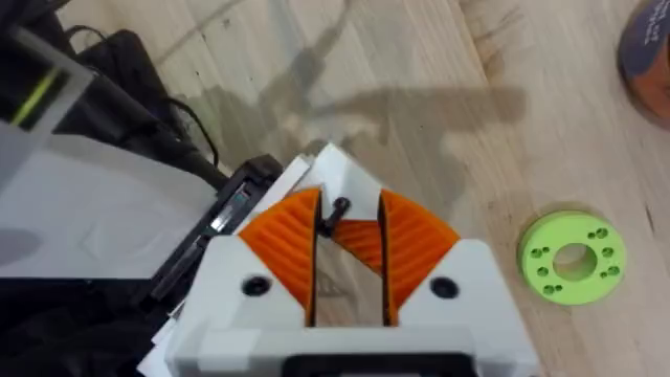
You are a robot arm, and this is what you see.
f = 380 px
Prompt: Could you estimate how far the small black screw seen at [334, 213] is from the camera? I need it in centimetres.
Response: 18.9

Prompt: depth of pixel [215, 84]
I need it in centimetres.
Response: 35.2

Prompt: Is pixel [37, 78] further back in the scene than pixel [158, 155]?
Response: nope

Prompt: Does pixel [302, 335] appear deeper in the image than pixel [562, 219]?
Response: nope

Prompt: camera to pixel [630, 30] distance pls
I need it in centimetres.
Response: 28.6

